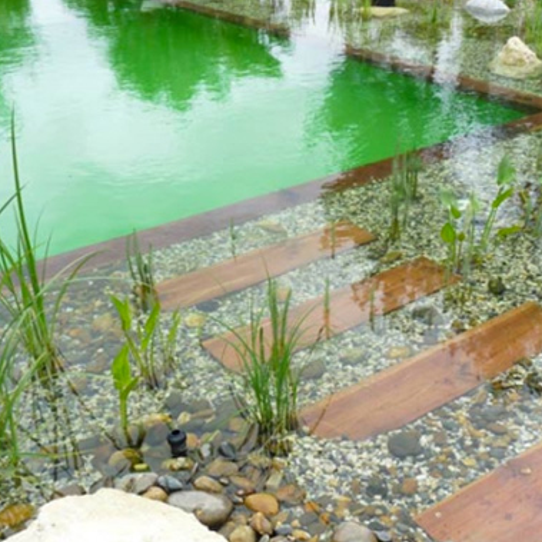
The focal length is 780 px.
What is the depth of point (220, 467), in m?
2.251
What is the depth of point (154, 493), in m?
2.141
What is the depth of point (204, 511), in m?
2.082
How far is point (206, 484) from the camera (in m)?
2.186
